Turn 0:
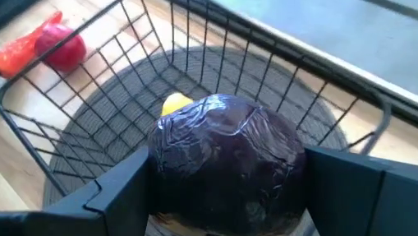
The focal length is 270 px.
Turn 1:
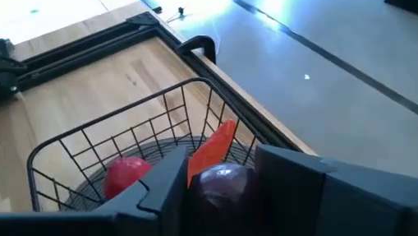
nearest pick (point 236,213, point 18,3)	Point 236,213.
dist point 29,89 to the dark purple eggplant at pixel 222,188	56.0 cm.
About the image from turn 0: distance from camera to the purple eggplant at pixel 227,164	8.1 cm.
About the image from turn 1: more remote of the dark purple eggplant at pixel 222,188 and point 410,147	Point 410,147.
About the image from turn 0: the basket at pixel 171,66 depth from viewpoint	39.2 cm.
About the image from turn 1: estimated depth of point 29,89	50.8 cm.
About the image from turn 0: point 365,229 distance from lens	6.7 cm.
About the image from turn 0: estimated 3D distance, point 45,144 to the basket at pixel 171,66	20.7 cm.
